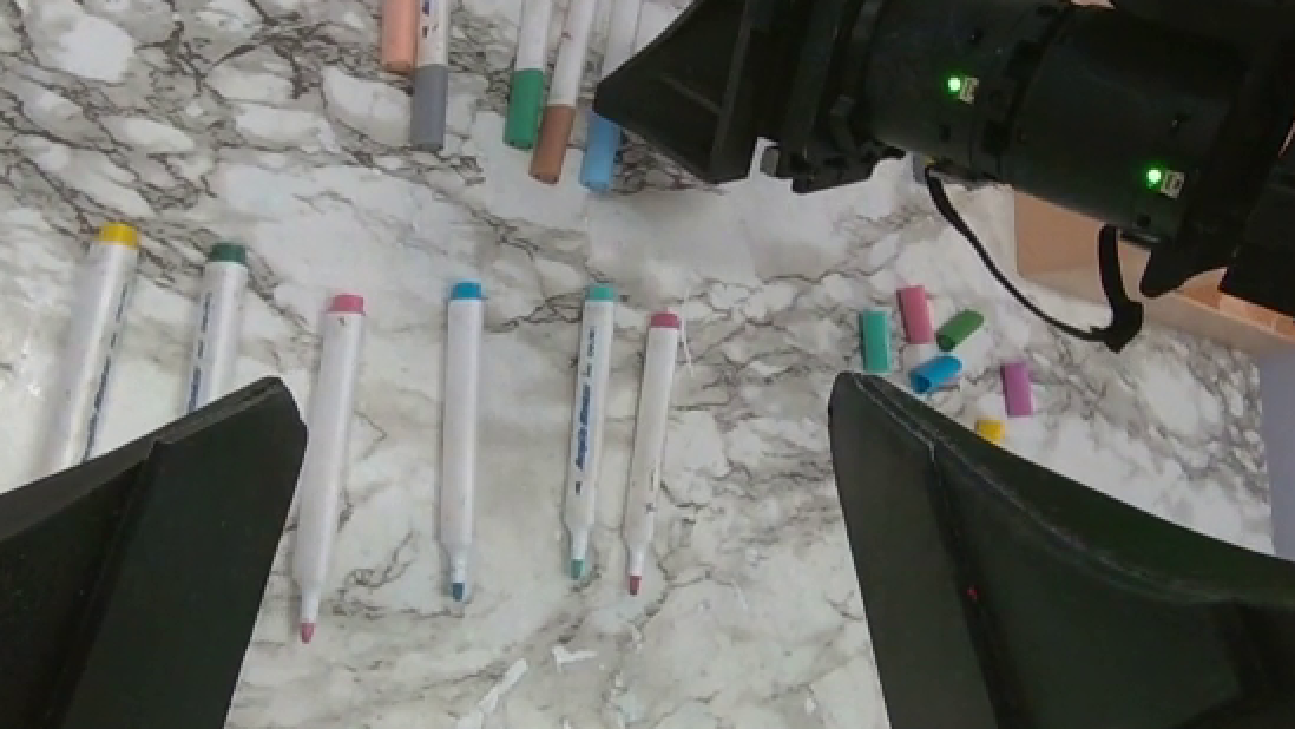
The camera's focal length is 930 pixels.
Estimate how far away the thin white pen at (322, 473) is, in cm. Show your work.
Physical size ≈ 10.9 cm
Opposite edges: (300, 637), (347, 296)
Size in the image = √((347 - 300)² + (637 - 296)²) = 344 px
Depth = focal length · physical size / size in the image = 930 · 10.9 / 344 = 29.5 cm
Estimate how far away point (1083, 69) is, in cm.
24.0
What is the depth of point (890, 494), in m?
0.121
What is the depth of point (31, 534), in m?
0.083
